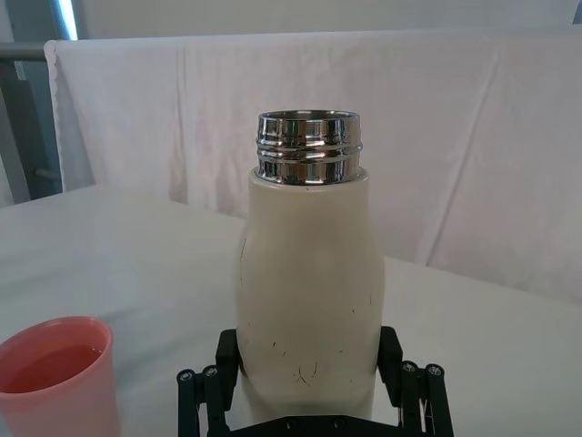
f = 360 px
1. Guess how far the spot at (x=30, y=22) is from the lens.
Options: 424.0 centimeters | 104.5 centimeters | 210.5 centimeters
104.5 centimeters
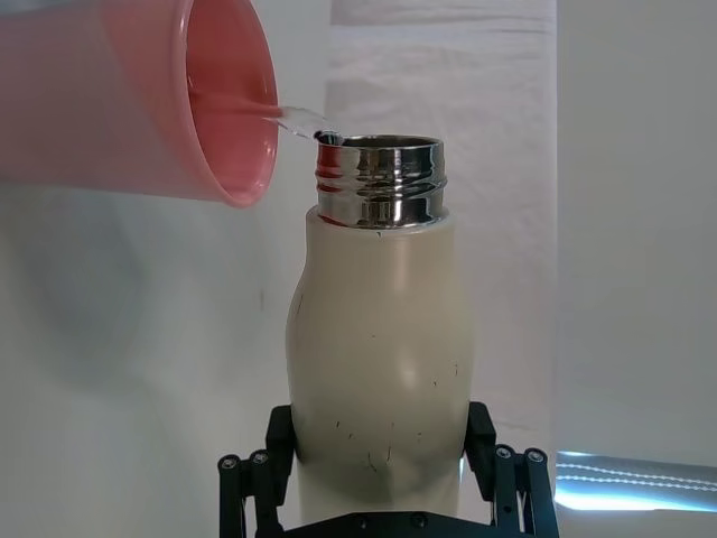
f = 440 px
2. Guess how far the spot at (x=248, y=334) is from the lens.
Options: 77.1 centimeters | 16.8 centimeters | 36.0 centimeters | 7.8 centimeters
36.0 centimeters
